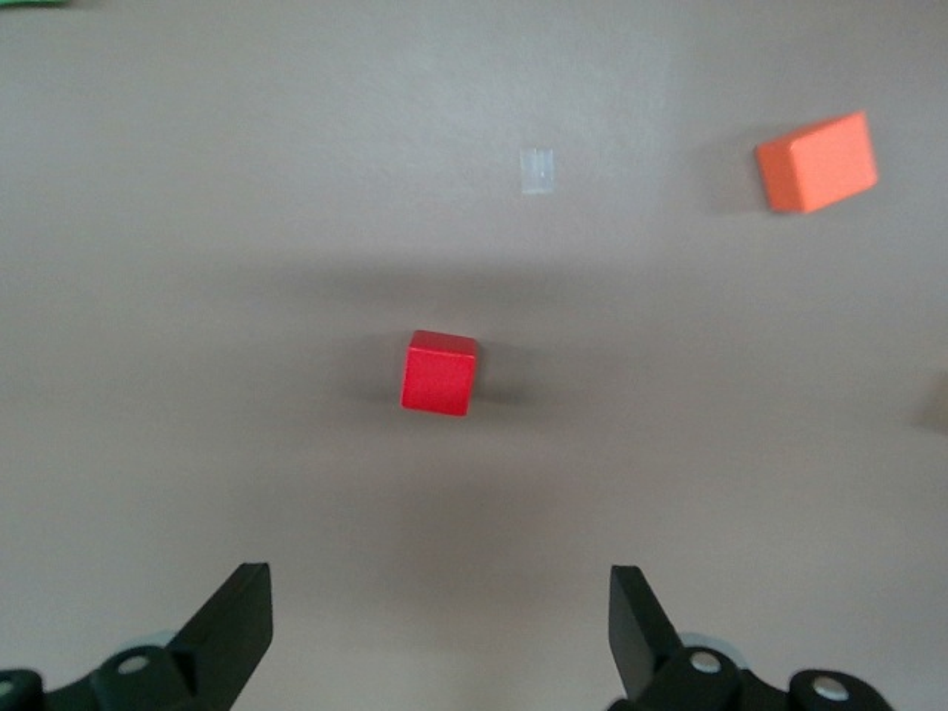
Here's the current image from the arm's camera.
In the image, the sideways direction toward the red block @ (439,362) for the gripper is left.
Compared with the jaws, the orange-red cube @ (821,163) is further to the right in the image.
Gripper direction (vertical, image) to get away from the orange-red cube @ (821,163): down.
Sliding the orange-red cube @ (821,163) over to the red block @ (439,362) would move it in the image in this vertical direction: down.
